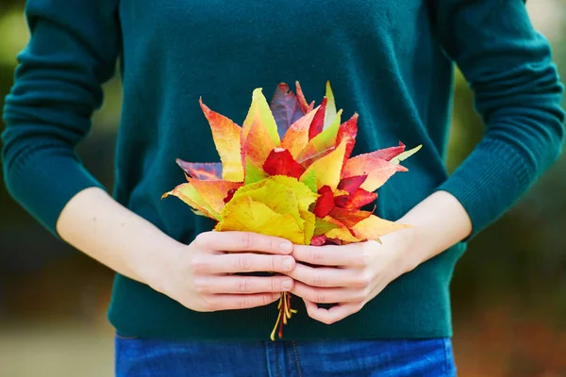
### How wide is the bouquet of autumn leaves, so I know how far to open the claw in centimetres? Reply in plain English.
In reality, the bouquet of autumn leaves is 26.9 cm wide.

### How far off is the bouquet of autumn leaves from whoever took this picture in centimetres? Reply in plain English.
The distance between the camera and the bouquet of autumn leaves comes out to 108.1 cm.

